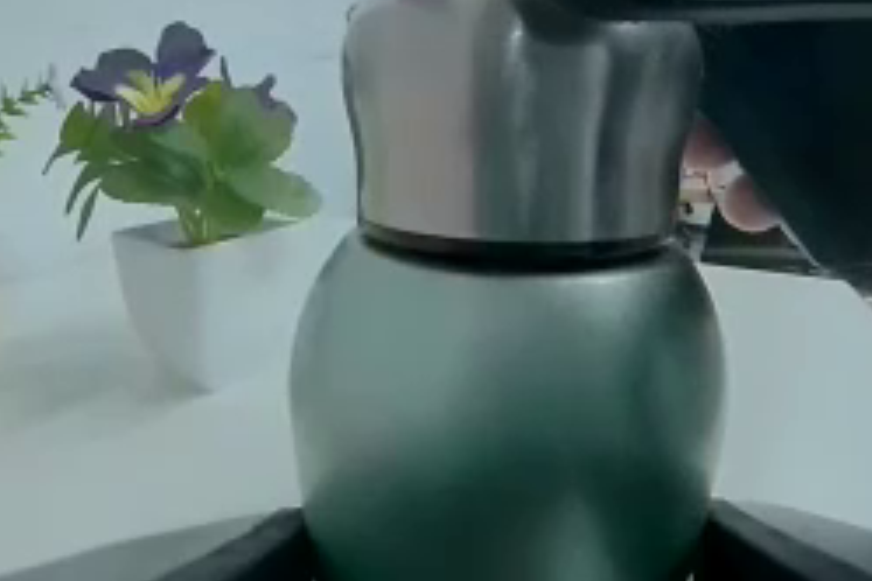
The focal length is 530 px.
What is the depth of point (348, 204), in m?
0.80
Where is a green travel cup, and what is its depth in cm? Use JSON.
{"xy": [513, 481], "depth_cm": 5.7}
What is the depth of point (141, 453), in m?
0.17
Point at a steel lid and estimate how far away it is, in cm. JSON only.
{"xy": [513, 120], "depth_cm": 5.5}
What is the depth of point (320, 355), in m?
0.07
